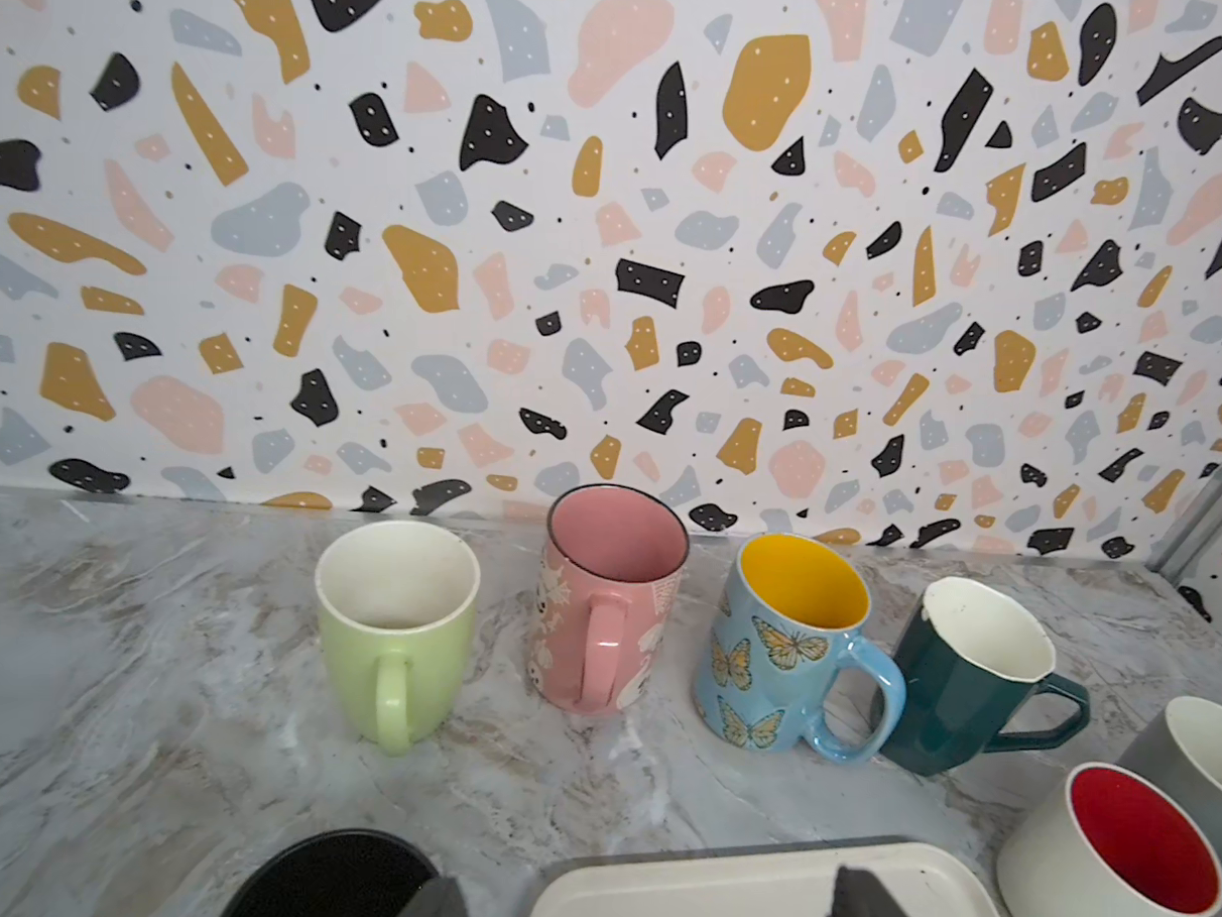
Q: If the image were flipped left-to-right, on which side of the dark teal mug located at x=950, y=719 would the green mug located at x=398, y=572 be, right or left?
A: right
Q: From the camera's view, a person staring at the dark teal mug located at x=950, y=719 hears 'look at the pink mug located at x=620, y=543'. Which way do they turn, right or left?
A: left
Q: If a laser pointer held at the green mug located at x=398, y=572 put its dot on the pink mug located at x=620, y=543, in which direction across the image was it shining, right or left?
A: right
